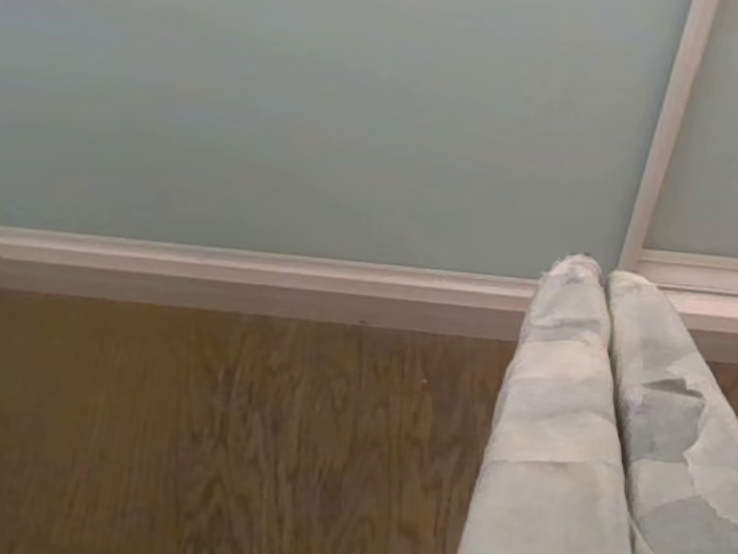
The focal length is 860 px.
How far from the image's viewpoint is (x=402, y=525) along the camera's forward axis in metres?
0.712

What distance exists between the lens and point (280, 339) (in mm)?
811

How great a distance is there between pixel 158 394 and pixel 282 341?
0.382 feet

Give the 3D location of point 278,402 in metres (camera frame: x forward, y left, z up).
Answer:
(0.781, 0.078, -0.112)

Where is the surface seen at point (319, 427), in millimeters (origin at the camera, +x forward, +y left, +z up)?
(763, 41, -133)

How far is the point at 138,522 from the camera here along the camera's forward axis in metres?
0.739

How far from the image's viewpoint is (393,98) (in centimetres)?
55.4

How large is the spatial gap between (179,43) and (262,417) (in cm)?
34.7

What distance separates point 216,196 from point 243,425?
0.203m

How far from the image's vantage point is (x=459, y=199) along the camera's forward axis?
643mm

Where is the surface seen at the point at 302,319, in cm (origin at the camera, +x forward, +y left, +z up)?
(81.8, 5.9, -4.1)

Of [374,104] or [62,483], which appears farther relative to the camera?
[62,483]

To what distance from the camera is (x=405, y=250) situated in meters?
0.730

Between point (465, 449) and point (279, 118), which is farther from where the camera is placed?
point (465, 449)

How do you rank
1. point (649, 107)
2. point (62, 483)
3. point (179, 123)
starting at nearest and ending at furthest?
point (649, 107), point (179, 123), point (62, 483)

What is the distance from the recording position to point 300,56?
1.768ft

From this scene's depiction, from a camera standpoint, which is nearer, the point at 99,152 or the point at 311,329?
the point at 99,152

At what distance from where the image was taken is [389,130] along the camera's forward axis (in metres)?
0.586

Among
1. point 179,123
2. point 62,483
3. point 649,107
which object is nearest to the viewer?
point 649,107

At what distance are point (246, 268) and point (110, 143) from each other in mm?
167

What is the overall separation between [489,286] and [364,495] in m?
0.209

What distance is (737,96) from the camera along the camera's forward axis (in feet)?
1.622

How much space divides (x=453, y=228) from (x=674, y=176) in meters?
0.185
